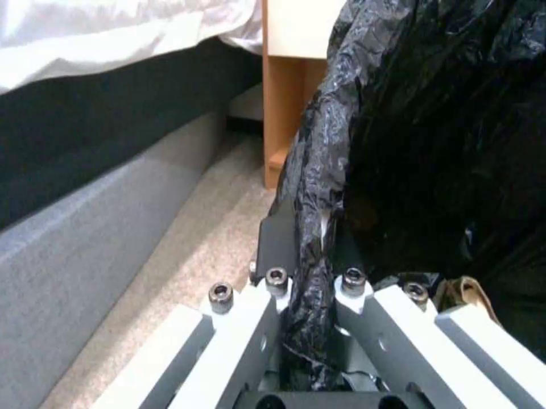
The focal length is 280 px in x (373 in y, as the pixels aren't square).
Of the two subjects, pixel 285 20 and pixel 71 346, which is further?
pixel 285 20

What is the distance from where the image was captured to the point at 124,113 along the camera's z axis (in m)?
0.435

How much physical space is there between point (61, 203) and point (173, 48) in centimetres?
23.9

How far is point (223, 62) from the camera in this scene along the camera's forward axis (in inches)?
25.73

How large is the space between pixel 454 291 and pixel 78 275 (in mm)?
466

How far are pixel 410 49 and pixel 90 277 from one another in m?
0.477

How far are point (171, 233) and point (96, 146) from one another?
26.9 centimetres

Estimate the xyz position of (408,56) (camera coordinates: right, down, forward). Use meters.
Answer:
(0.071, -0.060, 0.147)

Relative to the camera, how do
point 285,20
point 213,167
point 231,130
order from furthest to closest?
point 231,130
point 213,167
point 285,20

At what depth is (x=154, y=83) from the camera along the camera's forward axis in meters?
0.472

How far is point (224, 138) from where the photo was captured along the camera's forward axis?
1.093 m

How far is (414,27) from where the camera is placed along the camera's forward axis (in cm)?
13.6

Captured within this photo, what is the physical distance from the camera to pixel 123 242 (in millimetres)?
494

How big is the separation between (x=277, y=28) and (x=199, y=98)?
21.4 centimetres

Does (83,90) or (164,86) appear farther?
(164,86)

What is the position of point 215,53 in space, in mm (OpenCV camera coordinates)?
(-130, -252, 614)

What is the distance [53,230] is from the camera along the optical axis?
1.180 ft

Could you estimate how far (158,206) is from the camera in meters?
0.599

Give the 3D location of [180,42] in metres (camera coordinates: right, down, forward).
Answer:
(-0.155, -0.202, 0.457)

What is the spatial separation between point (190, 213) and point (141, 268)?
0.580 ft

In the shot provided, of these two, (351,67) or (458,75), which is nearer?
(351,67)

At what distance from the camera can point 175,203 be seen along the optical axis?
0.680 meters

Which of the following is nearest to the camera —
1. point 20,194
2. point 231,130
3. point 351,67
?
point 351,67
